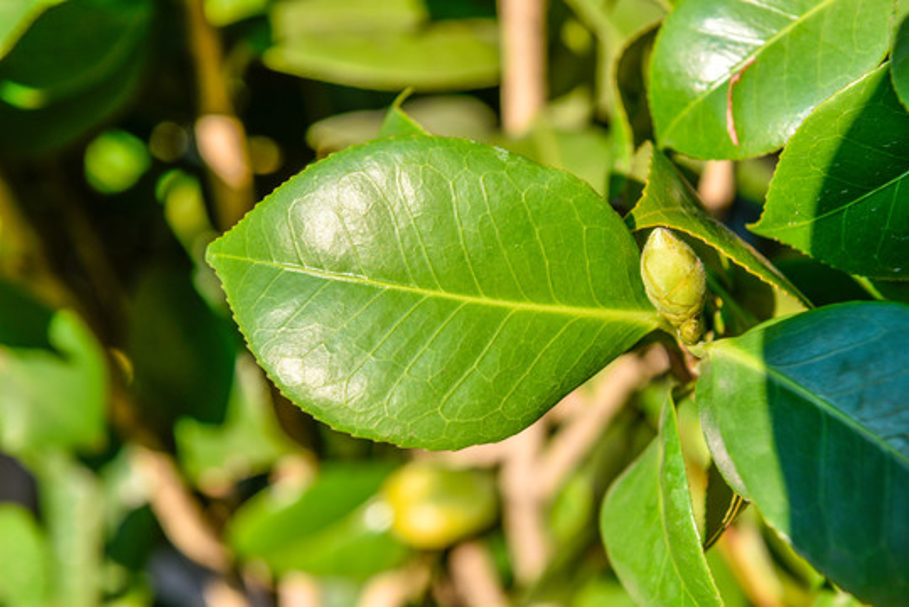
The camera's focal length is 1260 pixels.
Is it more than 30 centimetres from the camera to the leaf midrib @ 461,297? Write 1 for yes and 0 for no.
0

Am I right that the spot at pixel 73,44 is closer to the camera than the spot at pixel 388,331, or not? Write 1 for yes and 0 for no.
0

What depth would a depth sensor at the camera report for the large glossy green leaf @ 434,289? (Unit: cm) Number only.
20.8

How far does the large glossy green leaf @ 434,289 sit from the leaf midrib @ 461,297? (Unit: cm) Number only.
0.5

